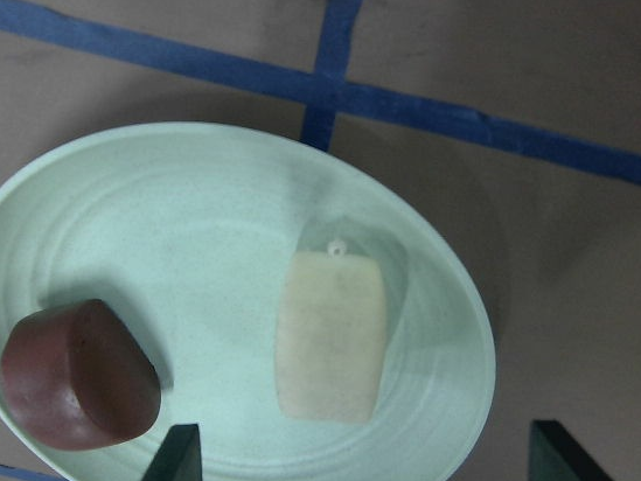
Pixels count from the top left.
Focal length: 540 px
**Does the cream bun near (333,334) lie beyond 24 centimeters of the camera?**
No.

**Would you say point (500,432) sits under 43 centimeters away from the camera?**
Yes.

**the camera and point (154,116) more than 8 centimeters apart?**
Yes.

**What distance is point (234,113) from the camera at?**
From the viewpoint of this photo, point (234,113) is 17.7 centimeters away.

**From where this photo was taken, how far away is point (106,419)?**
The z-distance from the camera to point (106,419) is 20.1 centimeters.

